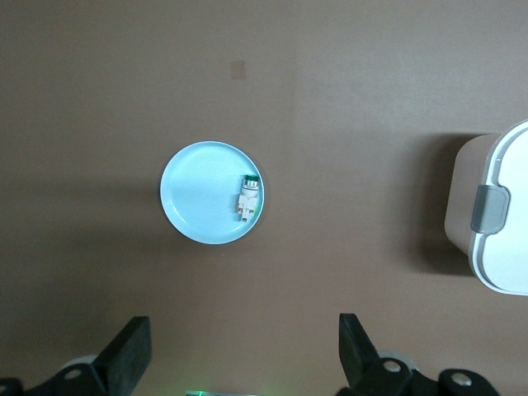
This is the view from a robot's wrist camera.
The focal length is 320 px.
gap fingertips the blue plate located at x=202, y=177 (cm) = 43.7
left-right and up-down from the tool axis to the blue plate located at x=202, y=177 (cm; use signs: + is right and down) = [-10.6, -6.8]
